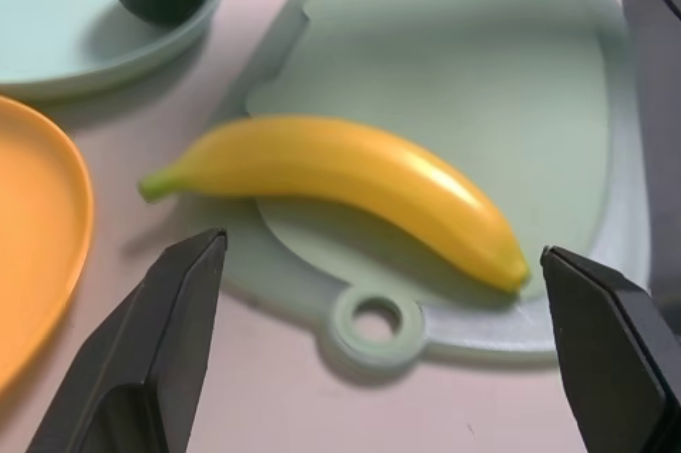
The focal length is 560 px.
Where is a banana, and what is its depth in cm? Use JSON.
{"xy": [353, 176], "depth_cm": 21.9}
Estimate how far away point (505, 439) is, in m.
0.186
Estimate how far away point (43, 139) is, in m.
0.246
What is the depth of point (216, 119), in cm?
28.0
